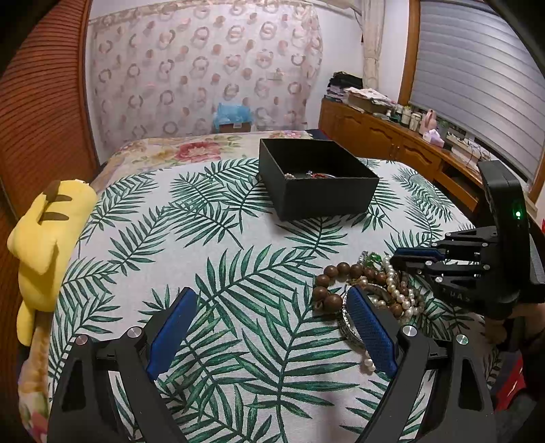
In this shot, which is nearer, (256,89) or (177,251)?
(177,251)

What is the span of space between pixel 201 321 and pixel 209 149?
1132 mm

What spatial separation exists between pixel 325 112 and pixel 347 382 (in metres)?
2.417

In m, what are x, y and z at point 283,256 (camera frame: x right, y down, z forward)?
(0.011, 0.024, 0.207)

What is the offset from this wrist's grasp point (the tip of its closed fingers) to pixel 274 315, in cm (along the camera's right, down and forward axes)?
(0.2, 3.2, 3.0)

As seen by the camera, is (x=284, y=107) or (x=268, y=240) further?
(x=284, y=107)

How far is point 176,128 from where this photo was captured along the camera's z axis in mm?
1733

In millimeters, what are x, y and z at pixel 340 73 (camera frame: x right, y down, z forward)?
(716, -1658, 1648)

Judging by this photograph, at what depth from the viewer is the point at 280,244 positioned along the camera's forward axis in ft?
0.717

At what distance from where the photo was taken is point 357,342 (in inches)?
5.65

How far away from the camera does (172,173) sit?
1.014 feet

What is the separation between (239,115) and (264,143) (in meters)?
1.831

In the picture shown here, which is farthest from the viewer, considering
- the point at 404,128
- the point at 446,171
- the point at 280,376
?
the point at 404,128

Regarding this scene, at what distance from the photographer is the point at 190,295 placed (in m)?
0.105

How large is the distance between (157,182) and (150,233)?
0.395ft

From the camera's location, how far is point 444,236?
25.4 centimetres

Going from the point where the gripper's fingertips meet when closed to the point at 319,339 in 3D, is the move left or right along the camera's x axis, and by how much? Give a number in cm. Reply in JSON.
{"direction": "right", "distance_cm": 3.7}

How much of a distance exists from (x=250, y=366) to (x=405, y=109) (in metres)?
2.089

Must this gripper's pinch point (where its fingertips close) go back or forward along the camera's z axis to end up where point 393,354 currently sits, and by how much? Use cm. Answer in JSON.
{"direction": "back", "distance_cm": 7.1}

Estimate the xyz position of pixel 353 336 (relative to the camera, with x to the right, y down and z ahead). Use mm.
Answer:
(65, 84, 144)

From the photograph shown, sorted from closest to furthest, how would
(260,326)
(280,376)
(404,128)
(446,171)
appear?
(280,376) < (260,326) < (446,171) < (404,128)

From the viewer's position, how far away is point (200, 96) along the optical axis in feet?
5.284

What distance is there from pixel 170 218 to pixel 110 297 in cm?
12.0

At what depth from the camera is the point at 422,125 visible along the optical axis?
117.5 centimetres

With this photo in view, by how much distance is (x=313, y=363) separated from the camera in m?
0.131

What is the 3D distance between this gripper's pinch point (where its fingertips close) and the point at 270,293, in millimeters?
48

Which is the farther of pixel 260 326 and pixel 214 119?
pixel 214 119
